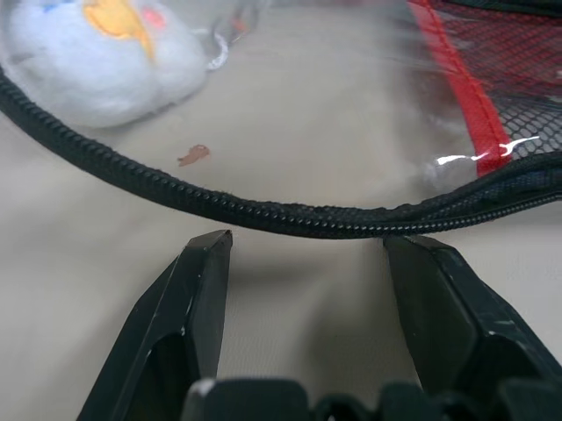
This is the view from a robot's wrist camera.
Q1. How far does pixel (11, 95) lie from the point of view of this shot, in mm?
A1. 78 mm

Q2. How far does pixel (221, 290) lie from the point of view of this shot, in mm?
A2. 88 mm

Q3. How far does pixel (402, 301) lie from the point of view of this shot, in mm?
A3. 88 mm

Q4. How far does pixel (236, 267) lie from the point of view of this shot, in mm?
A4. 101 mm

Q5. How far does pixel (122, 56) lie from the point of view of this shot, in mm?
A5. 119 mm

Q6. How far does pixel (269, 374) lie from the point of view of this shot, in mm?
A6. 87 mm

